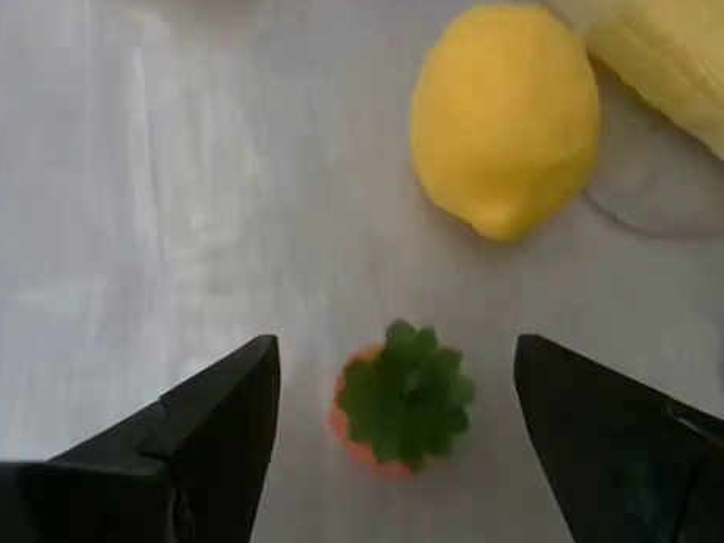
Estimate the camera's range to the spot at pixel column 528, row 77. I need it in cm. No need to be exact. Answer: Roughly 12 centimetres.
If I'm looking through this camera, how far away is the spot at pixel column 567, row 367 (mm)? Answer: Roughly 88 millimetres from the viewpoint.
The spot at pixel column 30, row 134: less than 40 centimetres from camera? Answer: yes
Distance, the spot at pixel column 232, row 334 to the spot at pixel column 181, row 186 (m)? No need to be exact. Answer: It's about 0.05 metres.
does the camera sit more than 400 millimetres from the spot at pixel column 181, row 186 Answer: no
